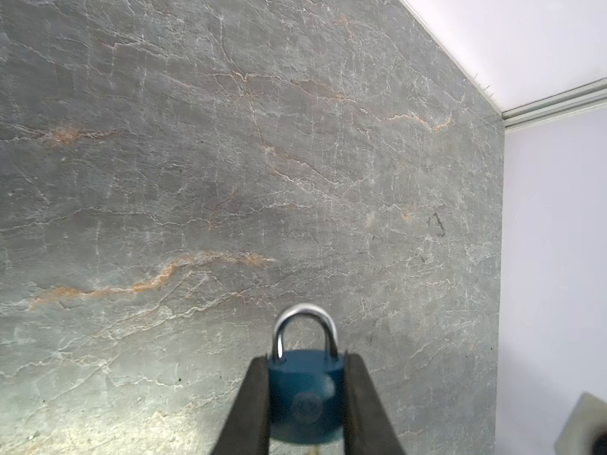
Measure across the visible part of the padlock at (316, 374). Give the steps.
True span ≈ 2.2 cm
Edge pixels: (269, 373), (344, 375)
Span in the image = √((344 − 269)² + (375 − 373)²) = 75 px
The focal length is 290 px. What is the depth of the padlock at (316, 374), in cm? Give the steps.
Depth = focal length × true span ÷ span in the image = 290 × 2.2 ÷ 75 = 8.5 cm
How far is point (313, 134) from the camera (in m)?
0.321
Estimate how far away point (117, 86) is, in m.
0.217
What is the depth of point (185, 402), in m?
0.225
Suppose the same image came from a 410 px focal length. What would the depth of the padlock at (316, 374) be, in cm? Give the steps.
Depth = focal length × true span ÷ span in the image = 410 × 2.2 ÷ 75 = 12.0 cm
